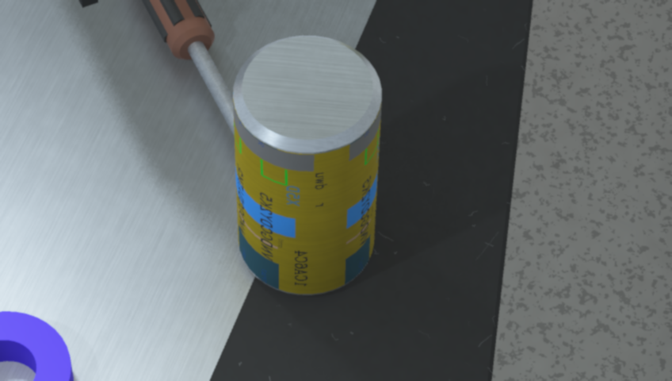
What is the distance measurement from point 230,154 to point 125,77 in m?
0.074

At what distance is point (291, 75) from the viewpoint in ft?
3.130

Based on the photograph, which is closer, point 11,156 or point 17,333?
point 17,333

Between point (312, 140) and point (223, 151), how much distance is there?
0.155 metres

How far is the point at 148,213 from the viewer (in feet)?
3.472

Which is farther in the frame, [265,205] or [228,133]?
[228,133]

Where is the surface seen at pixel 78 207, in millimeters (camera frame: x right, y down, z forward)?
(-127, 8, 1059)

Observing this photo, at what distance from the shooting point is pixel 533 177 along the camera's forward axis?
6.925ft

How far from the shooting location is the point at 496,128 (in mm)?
1093

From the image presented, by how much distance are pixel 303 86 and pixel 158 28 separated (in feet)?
0.590

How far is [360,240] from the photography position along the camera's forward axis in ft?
3.316

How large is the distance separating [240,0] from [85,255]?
0.178 metres

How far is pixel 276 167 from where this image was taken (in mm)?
948

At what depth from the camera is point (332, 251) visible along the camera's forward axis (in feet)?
3.283

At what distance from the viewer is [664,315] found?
2.020 m

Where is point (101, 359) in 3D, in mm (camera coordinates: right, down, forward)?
(-110, 79, 1009)
